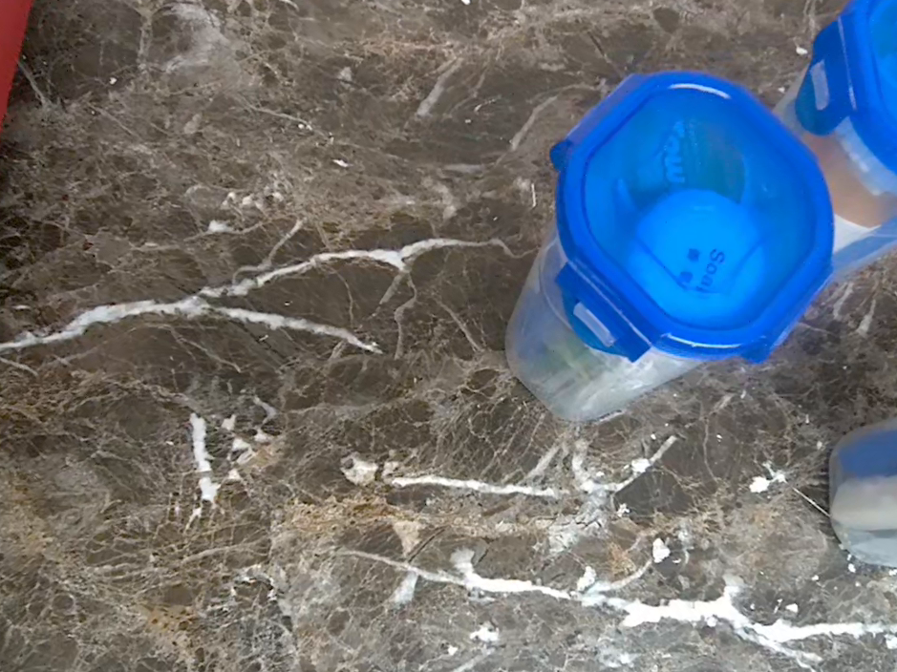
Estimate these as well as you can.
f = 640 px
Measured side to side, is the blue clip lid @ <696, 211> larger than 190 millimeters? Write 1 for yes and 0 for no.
0
